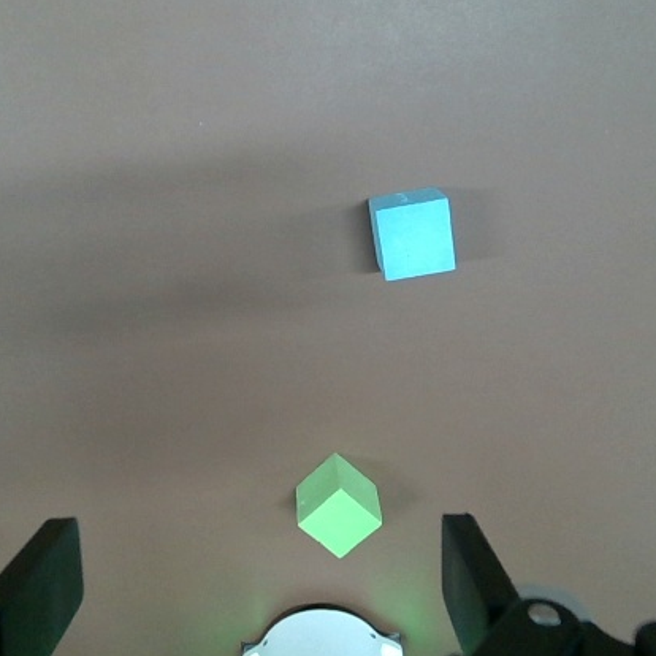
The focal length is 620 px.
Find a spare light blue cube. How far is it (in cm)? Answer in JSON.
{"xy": [412, 233], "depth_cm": 49.3}
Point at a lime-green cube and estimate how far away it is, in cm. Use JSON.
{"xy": [338, 504], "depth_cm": 58.4}
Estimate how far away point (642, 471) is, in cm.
63.7
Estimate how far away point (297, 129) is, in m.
0.523
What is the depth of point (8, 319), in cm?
58.3
